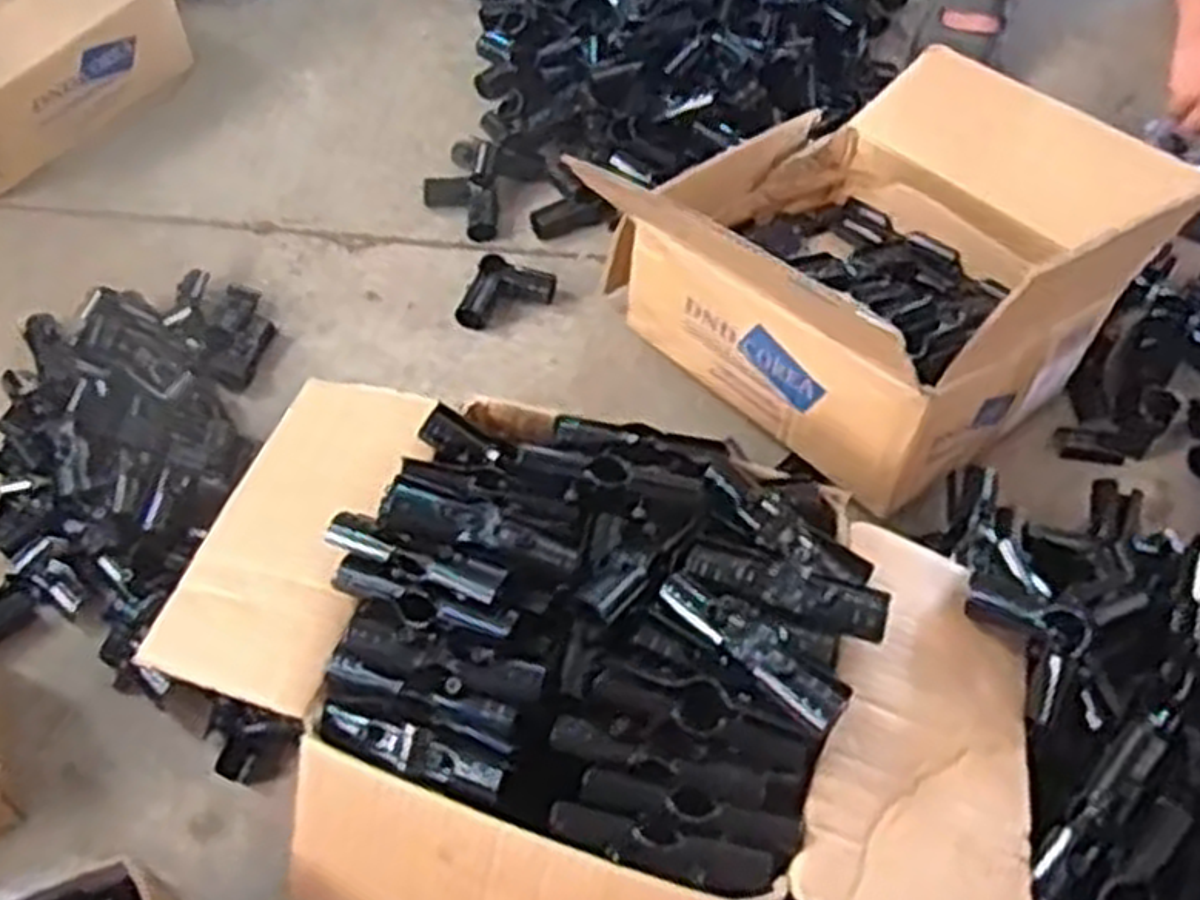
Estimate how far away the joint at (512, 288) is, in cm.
112.1
